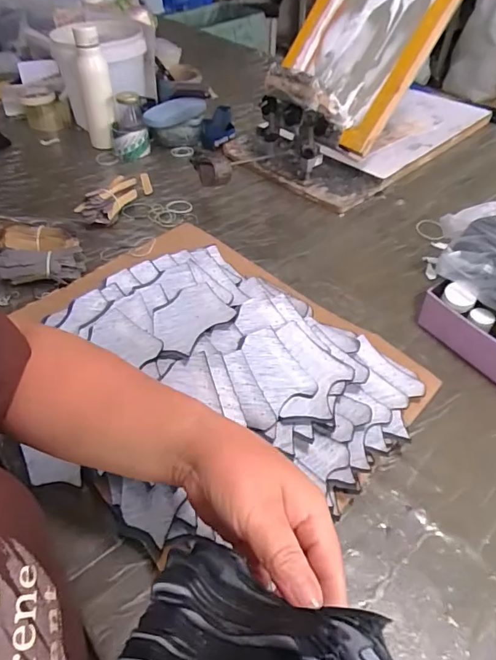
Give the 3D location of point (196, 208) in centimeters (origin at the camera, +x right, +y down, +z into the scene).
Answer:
(-9.7, -22.8, 82.6)

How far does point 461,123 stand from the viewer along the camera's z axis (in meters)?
1.022

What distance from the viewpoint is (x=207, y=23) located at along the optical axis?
199.4 centimetres

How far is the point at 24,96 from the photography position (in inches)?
39.45

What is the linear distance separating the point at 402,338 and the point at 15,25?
57.85 inches

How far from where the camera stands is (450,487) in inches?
18.30

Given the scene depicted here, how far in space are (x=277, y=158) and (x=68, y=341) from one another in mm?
659

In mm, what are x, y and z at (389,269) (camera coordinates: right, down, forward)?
(222, -96, 708)

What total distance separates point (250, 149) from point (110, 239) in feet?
1.378

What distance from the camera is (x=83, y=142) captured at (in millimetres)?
1043

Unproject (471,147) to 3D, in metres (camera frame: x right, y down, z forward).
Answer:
(0.492, -0.404, 0.988)

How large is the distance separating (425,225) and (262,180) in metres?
0.330

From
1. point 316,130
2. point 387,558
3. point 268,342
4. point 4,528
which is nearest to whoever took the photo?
point 4,528

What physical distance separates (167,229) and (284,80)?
1.101 ft

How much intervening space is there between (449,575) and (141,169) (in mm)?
862

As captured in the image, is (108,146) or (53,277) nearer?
(53,277)

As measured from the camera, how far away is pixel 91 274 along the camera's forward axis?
678 mm

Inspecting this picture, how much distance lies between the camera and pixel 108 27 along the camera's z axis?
103.0 centimetres

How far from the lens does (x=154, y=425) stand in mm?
297

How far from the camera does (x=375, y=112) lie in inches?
32.14

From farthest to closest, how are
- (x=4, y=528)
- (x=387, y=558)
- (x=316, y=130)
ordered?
1. (x=316, y=130)
2. (x=387, y=558)
3. (x=4, y=528)

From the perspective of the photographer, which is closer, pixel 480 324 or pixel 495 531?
pixel 495 531
